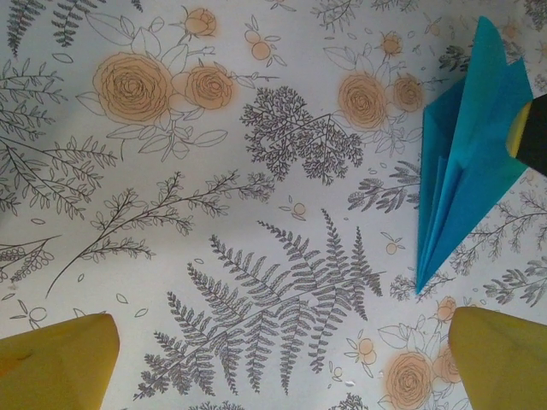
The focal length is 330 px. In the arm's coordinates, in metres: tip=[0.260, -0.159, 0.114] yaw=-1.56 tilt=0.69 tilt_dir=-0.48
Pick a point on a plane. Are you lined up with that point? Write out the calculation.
Plane: at (466, 163)
Where the gripper would land, going straight down: (217, 290)
Offset right in the image ≈ 0.175 m
Offset up in the image ≈ 0.083 m
Image right, in the arm's axes = (cos(yaw), sin(yaw)) = (cos(-1.56), sin(-1.56)) = (0.011, -1.000)
Image up, in the arm's axes = (-sin(yaw), cos(yaw)) = (1.000, 0.011)
Move = offset right × image right + offset up × image up = 0.175 × (0.011, -1.000) + 0.083 × (1.000, 0.011) = (0.085, -0.174) m
Goal = tip + move = (0.260, -0.159) + (0.085, -0.174) = (0.345, -0.333) m
Distance to move = √(0.085² + (-0.174)²) = 0.194 m
Lined up (within 0.02 m)? 0.194 ≥ 0.02, so no
